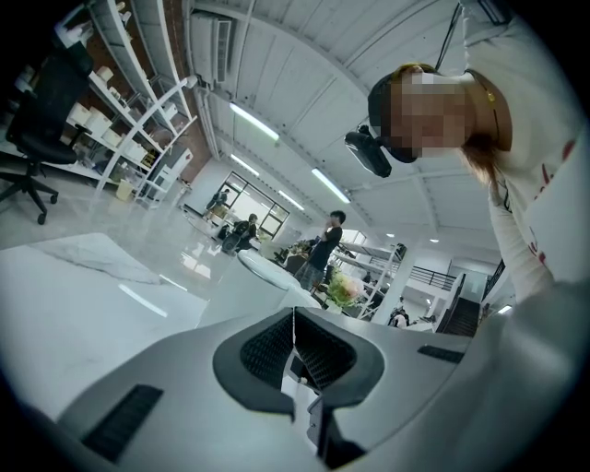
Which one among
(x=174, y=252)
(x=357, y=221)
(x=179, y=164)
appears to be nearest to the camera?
(x=174, y=252)

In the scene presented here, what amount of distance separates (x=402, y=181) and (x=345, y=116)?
1.52m

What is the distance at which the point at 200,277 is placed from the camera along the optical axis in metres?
1.41

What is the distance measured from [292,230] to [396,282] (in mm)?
4104

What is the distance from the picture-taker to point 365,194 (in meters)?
3.11

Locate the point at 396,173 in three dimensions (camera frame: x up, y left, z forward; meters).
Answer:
(1.132, -1.828, 2.052)

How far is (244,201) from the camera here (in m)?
5.22

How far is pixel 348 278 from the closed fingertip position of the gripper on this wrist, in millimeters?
494

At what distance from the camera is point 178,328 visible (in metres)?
0.26

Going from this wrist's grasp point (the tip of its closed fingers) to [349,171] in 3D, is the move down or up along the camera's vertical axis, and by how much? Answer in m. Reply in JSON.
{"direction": "up", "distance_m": 1.470}

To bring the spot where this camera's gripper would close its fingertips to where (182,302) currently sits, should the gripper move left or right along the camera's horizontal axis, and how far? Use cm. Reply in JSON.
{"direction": "left", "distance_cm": 36.3}

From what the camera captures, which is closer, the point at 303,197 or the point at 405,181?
the point at 405,181

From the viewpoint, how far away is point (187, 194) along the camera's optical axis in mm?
4530

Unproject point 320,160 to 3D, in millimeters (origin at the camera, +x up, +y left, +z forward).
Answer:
(1758, -601, 2969)

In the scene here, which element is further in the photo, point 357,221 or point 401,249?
point 357,221

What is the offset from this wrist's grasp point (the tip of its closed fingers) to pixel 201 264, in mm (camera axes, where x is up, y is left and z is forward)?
(-324, 1303, 1631)

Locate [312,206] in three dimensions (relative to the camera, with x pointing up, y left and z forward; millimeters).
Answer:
(1194, -719, 5271)

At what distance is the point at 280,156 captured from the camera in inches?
143.92

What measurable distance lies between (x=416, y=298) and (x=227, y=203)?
11.01 m

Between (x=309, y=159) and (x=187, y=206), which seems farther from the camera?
(x=187, y=206)

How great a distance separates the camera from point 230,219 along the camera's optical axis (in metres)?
3.73

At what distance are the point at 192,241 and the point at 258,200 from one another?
3.53m

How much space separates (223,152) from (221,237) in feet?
12.18

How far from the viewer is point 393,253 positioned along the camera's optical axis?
8.292 ft

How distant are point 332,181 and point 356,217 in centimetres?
202.5

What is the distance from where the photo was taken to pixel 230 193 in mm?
5059

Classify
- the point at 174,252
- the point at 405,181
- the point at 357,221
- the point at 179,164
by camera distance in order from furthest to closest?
the point at 357,221, the point at 179,164, the point at 405,181, the point at 174,252
